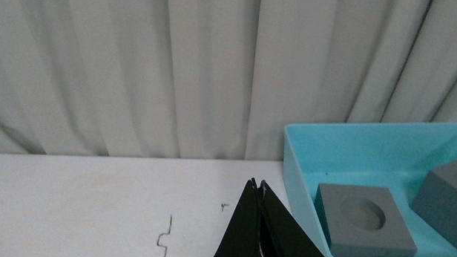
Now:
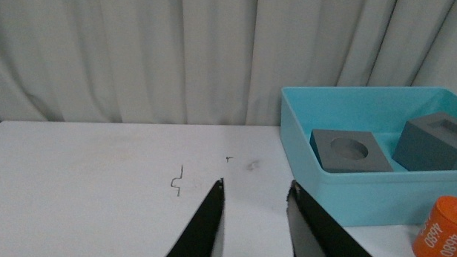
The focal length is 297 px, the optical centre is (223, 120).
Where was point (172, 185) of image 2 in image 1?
[158, 243]
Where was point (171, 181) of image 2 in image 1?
[157, 238]
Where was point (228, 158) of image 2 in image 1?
[223, 206]
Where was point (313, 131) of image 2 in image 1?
[320, 185]
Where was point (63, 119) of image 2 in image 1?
[44, 151]
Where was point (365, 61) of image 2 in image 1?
[381, 95]
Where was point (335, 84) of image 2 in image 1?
[346, 118]
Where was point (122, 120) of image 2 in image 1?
[108, 153]
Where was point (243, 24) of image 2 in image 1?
[241, 56]
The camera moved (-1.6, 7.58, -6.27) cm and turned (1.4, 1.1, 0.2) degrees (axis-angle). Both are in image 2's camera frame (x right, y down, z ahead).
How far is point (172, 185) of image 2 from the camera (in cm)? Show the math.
Match in image 1: (158, 243)
Lens distortion: small
Without the rotation = (158, 243) rotated by (-1.4, -1.1, -0.2) degrees = (152, 252)
Shift in y = 252 - 185 = 67 px
Pixels from centre = 252 - 120 = 132 px
Depth = (focal length × move down - pixels from centre × move ahead) / shift = (297 × 7.58 - 132 × (-6.27)) / 67 = (2251.26 - (-827.64)) / 67 = 3078.9 / 67 = 46.0 cm
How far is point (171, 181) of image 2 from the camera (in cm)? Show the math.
Match in image 1: (157, 238)
Lens distortion: small
Without the rotation = (157, 238) rotated by (-1.4, -1.1, -0.2) degrees = (151, 247)
Shift in y = 247 - 181 = 66 px
Pixels from centre = 247 - 120 = 127 px
Depth = (focal length × move down - pixels from centre × move ahead) / shift = (297 × 7.58 - 127 × (-6.27)) / 66 = (2251.26 - (-796.29)) / 66 = 3047.55 / 66 = 46.2 cm
